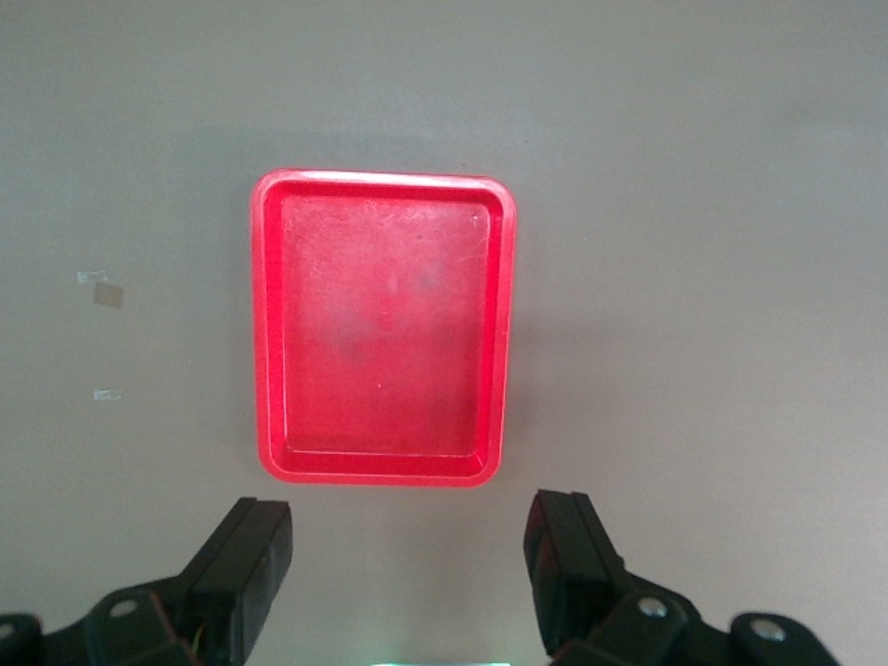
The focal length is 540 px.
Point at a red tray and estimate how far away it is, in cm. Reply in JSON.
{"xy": [383, 269], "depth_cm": 57.1}
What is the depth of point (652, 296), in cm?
58.5
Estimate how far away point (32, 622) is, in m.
0.134
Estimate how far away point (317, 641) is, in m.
0.662
